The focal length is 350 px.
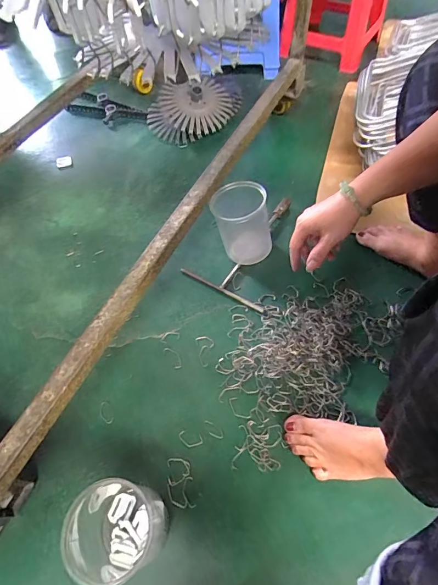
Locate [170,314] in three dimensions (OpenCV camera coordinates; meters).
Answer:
(-0.094, 0.042, 0.680)

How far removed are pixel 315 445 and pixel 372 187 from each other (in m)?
0.372

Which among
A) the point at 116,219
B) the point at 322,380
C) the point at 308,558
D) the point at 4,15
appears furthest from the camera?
the point at 116,219

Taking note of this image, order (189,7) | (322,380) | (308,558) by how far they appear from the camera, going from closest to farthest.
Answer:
1. (189,7)
2. (308,558)
3. (322,380)

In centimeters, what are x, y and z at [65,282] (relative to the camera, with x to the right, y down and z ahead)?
(-32.7, -2.2, 74.3)

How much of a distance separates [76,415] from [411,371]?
533 millimetres

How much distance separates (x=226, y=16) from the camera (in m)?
0.294

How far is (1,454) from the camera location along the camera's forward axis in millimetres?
411

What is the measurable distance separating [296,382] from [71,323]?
1.456ft

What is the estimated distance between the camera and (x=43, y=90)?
118.0cm

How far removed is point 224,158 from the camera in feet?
2.222

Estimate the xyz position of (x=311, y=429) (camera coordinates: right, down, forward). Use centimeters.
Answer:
(14.2, 21.1, 53.6)

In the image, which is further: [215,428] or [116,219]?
[116,219]

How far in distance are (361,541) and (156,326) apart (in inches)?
17.93

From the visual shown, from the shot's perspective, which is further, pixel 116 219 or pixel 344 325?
pixel 116 219

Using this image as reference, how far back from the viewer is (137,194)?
0.880 m

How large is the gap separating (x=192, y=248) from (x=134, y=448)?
1.348ft

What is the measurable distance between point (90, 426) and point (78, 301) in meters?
0.258

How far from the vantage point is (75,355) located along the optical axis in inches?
18.64

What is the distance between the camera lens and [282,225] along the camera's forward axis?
0.784 metres

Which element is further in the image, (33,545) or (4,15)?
(33,545)

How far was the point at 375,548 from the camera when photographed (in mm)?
462

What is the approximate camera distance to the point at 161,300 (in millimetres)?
693
